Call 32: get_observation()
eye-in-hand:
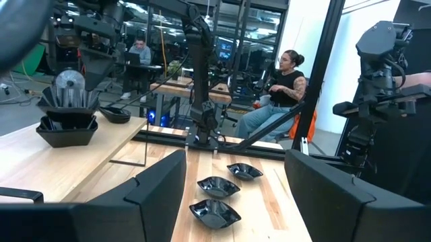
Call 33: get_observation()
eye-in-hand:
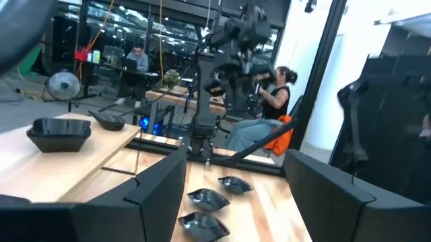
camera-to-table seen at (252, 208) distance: 60.4 centimetres
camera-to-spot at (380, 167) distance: 234.9 centimetres
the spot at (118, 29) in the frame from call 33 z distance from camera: 403.5 centimetres
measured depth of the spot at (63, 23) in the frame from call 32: 39.1 centimetres
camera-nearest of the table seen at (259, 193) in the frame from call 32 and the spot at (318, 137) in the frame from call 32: the table seen at (259, 193) in the frame from call 32
